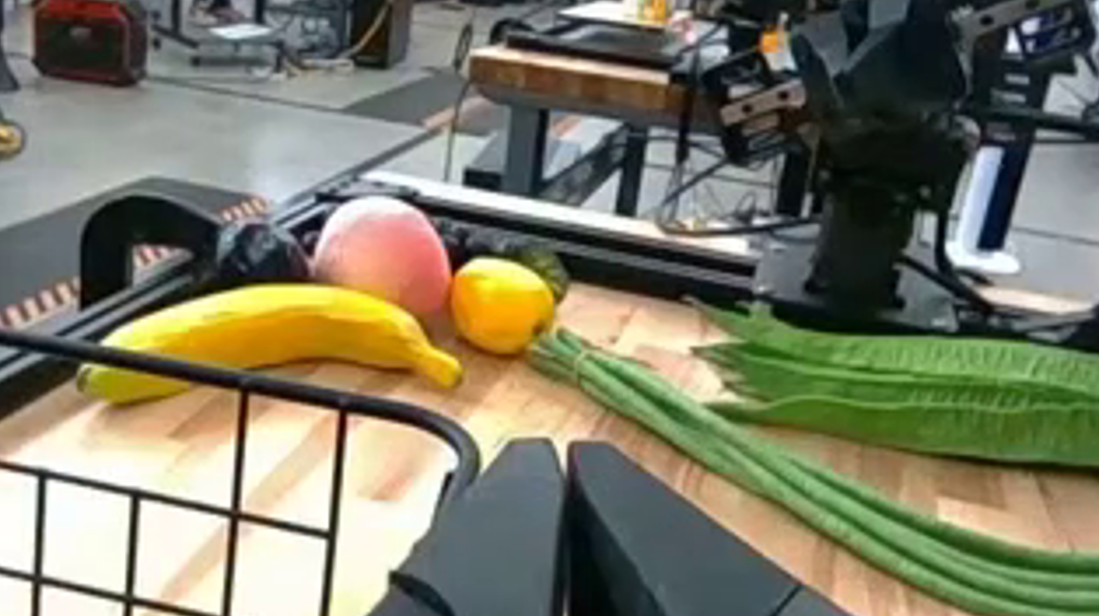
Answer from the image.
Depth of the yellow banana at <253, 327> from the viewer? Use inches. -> 22.0 in
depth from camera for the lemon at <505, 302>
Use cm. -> 61.5 cm
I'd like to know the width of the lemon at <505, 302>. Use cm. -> 5.4 cm
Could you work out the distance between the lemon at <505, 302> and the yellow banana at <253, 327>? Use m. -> 0.138 m
